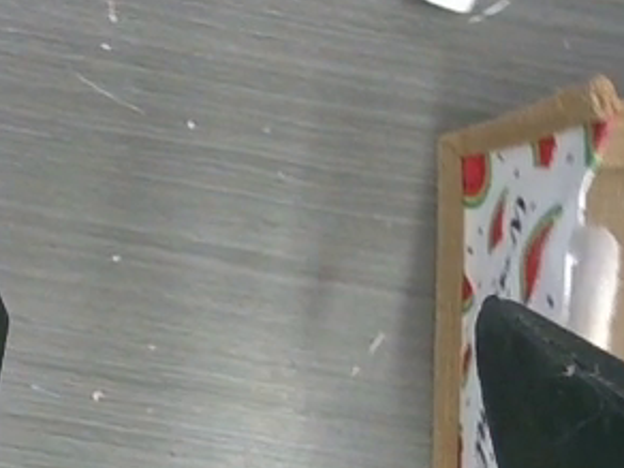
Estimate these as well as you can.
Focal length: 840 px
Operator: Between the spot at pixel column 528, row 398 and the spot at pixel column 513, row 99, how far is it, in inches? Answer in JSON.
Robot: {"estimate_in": 12.5}
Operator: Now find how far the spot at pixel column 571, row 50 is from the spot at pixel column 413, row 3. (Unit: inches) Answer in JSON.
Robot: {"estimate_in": 3.3}
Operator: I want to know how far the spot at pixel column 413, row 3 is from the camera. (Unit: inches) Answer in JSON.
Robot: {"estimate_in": 16.4}
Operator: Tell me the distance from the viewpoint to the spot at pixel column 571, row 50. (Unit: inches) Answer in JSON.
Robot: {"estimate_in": 16.8}
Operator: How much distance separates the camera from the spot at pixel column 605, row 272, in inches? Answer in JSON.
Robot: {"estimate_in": 10.9}
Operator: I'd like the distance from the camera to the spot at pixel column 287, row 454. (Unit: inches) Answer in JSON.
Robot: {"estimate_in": 15.8}
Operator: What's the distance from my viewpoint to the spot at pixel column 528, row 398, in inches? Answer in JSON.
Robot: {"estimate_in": 4.9}
